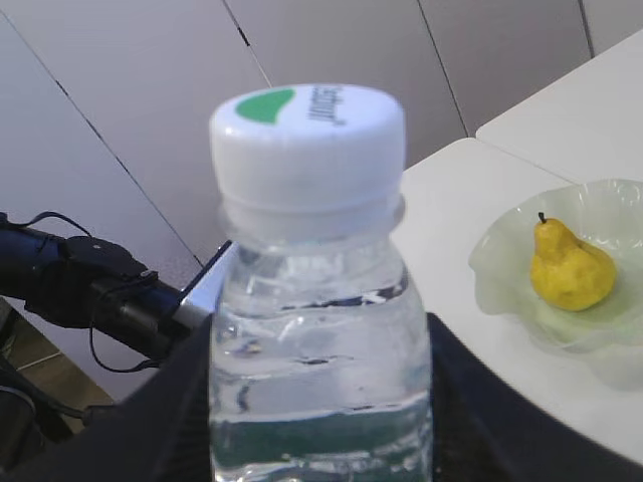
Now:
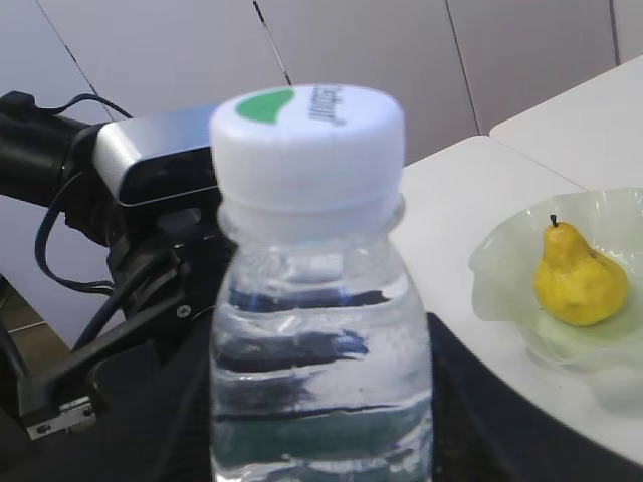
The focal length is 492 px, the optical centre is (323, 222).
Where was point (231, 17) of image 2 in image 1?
[219, 45]
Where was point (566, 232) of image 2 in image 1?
[554, 227]
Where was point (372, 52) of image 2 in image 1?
[356, 65]
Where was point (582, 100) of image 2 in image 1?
[559, 97]
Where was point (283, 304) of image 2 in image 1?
moved
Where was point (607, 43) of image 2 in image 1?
[580, 36]
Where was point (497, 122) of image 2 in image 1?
[482, 122]
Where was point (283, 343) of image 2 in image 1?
moved
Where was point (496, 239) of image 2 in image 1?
[492, 238]
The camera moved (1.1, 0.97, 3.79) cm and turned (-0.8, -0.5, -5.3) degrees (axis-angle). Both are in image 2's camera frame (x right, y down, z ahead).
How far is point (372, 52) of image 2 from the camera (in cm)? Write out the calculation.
In image 1: (356, 65)
Lens distortion: small
Corrected for the turn = (356, 65) rotated by (0.8, 0.5, 5.3) degrees = (375, 61)
Disparity in y = 61 - 52 = 9 px, too small to triangulate
Estimated depth ~ 115.0 cm
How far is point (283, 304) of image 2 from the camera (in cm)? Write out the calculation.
In image 1: it moved, so can't triangulate
Estimated depth ~ 8.4 cm
